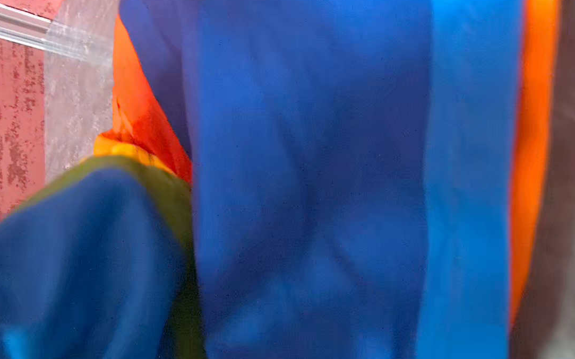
In this image, the depth of the point at <528, 236> is roughly 8.3 cm.
In this image, the depth of the point at <530, 30> is roughly 8.3 cm.
In this image, the depth of the point at <537, 36> is roughly 8.3 cm.
In this image, the depth of the point at <429, 29> is roughly 9.2 cm.
